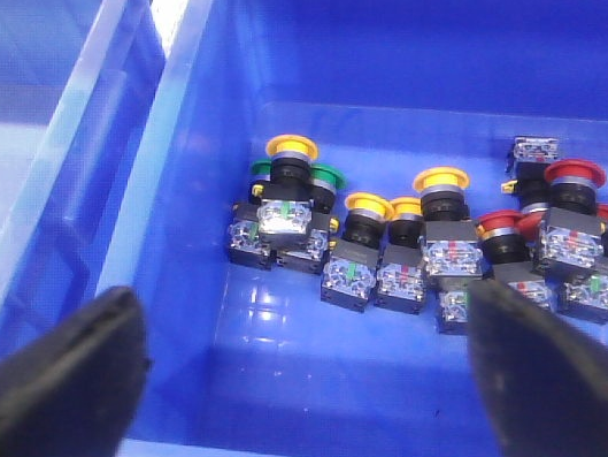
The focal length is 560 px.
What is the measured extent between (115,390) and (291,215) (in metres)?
0.284

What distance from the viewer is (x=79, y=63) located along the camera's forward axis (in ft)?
1.022

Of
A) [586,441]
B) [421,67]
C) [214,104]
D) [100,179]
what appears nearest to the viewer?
[586,441]

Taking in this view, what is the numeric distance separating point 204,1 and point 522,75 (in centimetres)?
25.1

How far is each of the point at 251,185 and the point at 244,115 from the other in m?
0.061

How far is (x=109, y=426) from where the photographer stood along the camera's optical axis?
0.308 feet

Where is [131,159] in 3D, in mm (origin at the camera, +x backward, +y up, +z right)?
(-360, 44, -110)

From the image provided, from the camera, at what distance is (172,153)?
0.290 m

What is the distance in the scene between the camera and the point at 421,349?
393 mm

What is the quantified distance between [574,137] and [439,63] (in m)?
0.133

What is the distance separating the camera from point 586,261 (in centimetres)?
36.0

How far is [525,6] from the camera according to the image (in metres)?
0.374

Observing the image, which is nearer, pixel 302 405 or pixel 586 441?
pixel 586 441

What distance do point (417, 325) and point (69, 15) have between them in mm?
348

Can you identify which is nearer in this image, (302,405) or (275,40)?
(302,405)

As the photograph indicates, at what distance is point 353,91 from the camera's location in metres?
0.469

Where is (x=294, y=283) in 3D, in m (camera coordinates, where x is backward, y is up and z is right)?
(-0.414, -0.040, -0.007)

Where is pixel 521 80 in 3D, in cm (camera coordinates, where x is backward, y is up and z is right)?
(-43.7, 11.6, 17.0)

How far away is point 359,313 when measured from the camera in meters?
0.404

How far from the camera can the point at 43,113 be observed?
0.491 m

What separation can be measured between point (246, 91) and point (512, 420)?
1.243 ft

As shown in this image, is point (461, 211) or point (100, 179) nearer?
point (100, 179)

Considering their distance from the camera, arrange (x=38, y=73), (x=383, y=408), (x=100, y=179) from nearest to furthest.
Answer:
(x=100, y=179)
(x=383, y=408)
(x=38, y=73)
